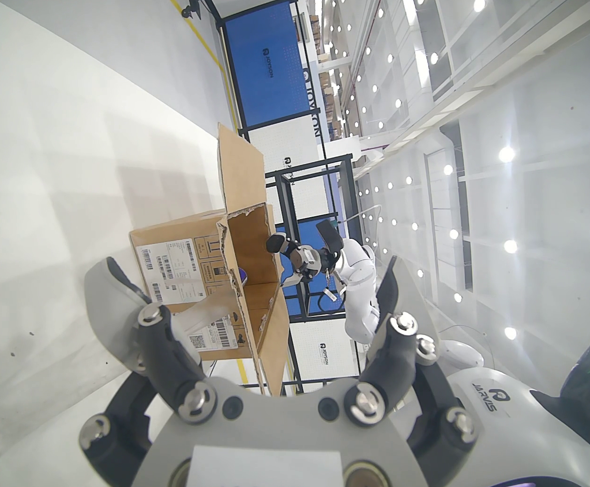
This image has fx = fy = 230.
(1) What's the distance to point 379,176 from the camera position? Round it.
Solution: approx. 246 in
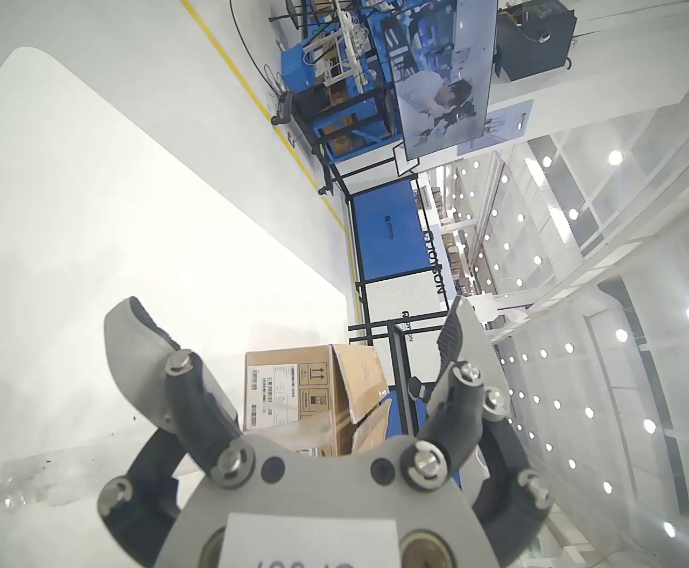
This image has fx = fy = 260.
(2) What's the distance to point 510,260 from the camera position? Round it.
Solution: approx. 203 in
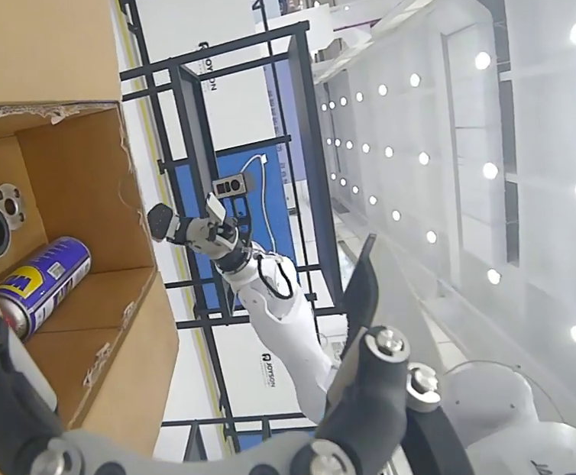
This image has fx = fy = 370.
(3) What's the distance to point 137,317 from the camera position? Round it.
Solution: approx. 15 in
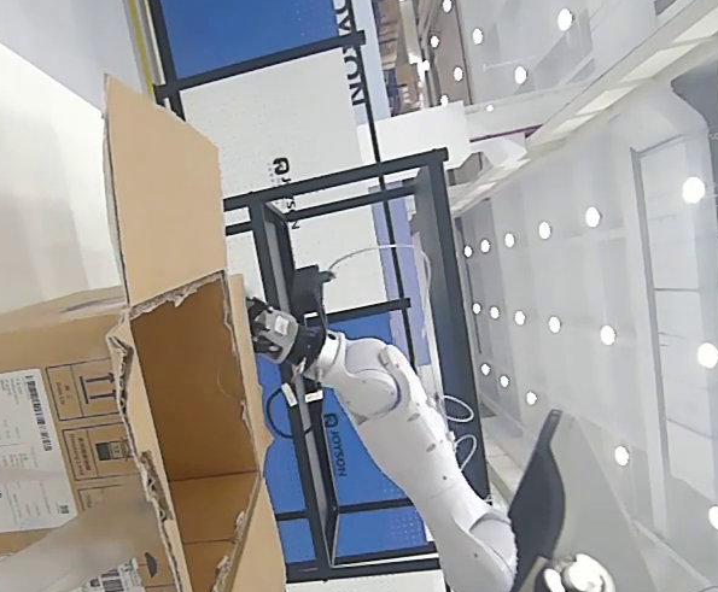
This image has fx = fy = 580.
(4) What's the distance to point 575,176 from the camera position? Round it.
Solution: approx. 229 in
